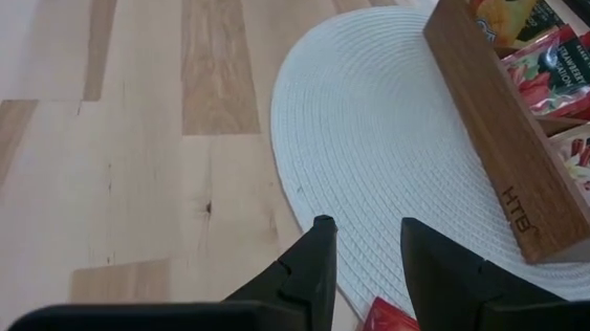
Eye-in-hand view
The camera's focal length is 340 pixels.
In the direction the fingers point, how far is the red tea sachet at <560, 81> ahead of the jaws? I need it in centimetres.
15.4
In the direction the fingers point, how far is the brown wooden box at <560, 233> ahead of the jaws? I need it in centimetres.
7.4
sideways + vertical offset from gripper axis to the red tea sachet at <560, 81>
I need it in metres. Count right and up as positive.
(0.149, 0.031)
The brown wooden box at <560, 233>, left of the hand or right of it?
right
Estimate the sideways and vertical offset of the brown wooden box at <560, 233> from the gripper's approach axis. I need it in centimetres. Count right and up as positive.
(11.8, -4.6)
